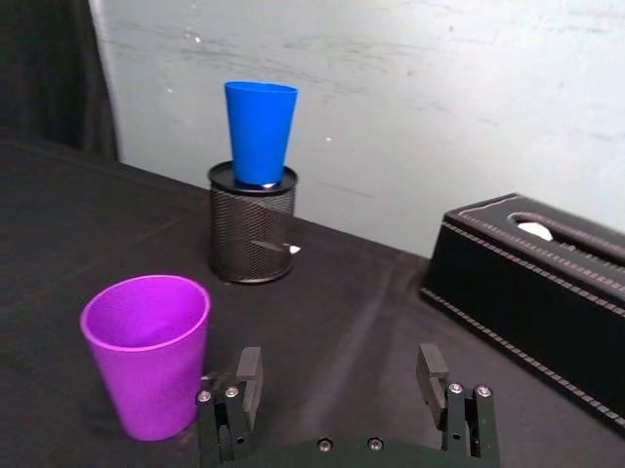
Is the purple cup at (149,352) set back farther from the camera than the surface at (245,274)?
no
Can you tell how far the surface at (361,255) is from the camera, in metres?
Roughly 0.445 metres.
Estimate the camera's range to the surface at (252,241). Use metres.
0.351 metres, roughly.
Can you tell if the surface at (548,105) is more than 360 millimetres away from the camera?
yes
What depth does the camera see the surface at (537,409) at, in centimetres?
It's about 27.7 centimetres away.
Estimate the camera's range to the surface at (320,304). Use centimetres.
Its depth is about 35.7 centimetres.
